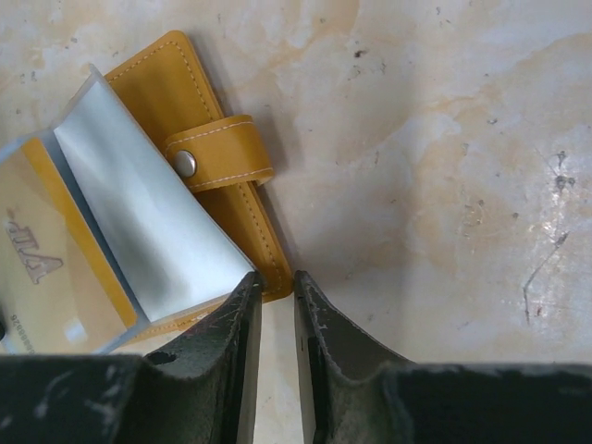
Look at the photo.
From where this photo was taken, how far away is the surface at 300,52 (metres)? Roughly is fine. Approximately 0.14 metres.
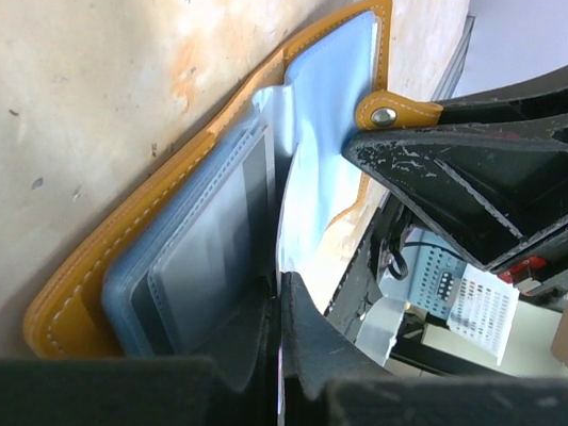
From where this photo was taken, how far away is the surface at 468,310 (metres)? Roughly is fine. Approximately 0.83 metres.
